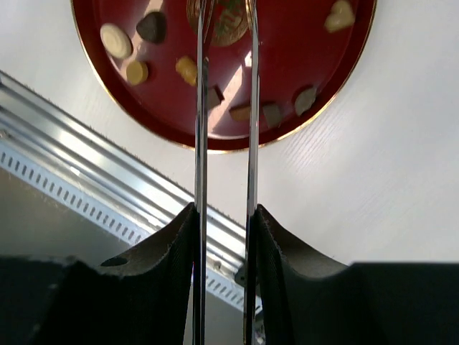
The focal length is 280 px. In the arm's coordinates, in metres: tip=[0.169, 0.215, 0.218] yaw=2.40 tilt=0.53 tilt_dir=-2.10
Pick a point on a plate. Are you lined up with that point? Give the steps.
Plate: at (287, 57)
Spot straight below the gripper: (249, 129)
Offset right in the image ≈ 0.039 m
Offset up in the image ≈ 0.079 m
Image right, in the arm's axes = (cos(yaw), sin(yaw)) = (cos(2.40), sin(2.40)) = (-0.737, 0.675)
Image up, in the arm's axes = (-sin(yaw), cos(yaw)) = (-0.675, -0.737)
Move = offset right * image right + offset up * image up = 0.039 * (-0.737, 0.675) + 0.079 * (-0.675, -0.737) = (-0.082, -0.032) m
New position = tip + move = (0.169, 0.215) + (-0.082, -0.032) = (0.087, 0.183) m
Length of the move = sqrt((-0.082)^2 + (-0.032)^2) = 0.088 m
Lined up (within 0.02 m)? 0.088 >= 0.02, so no
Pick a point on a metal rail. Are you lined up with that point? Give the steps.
Metal rail: at (107, 180)
Spot straight below the gripper: (249, 129)
Offset right in the image ≈ -0.195 m
Offset up in the image ≈ -0.078 m
Image right, in the arm's axes = (cos(yaw), sin(yaw)) = (cos(2.40), sin(2.40)) = (-0.737, 0.675)
Image up, in the arm's axes = (-sin(yaw), cos(yaw)) = (-0.675, -0.737)
Move = offset right * image right + offset up * image up = -0.195 * (-0.737, 0.675) + (-0.078) * (-0.675, -0.737) = (0.196, -0.074) m
New position = tip + move = (0.169, 0.215) + (0.196, -0.074) = (0.365, 0.141) m
Length of the move = sqrt(0.196^2 + (-0.074)^2) = 0.210 m
Lined up (within 0.02 m)? 0.210 >= 0.02, so no
